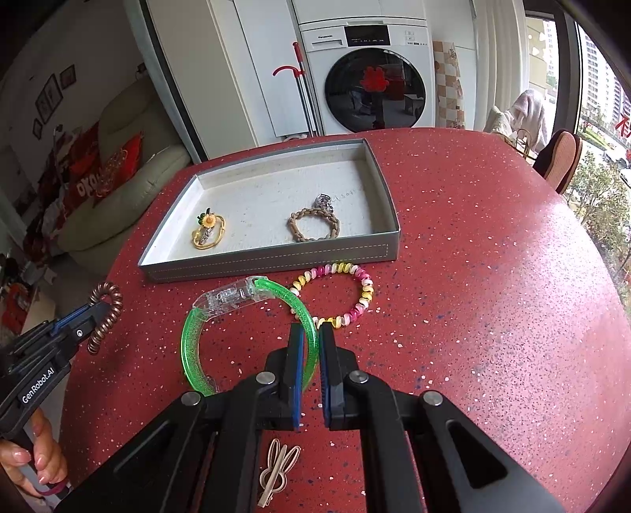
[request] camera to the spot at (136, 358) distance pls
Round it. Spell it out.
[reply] twenty-one centimetres
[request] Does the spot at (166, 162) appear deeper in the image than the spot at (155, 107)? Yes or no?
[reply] no
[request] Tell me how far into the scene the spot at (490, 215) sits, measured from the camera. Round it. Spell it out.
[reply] twenty-two centimetres
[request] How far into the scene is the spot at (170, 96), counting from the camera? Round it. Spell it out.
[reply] seventy-three centimetres
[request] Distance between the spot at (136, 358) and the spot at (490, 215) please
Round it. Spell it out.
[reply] forty-four centimetres
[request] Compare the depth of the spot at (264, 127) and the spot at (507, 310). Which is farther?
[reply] the spot at (264, 127)
